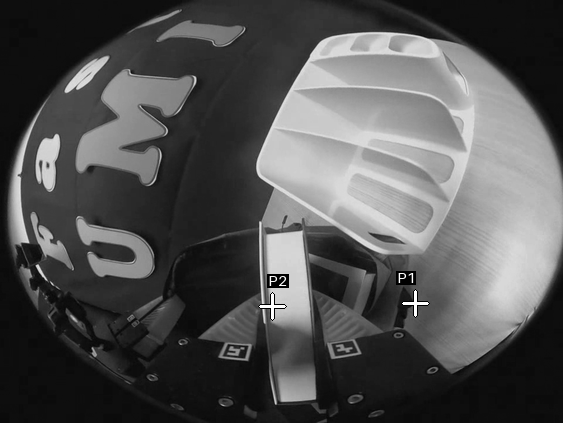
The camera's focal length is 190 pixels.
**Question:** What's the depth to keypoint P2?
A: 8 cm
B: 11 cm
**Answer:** B: 11 cm

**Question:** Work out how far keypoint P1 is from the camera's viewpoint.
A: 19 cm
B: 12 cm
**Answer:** A: 19 cm

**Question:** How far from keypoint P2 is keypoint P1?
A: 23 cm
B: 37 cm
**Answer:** A: 23 cm

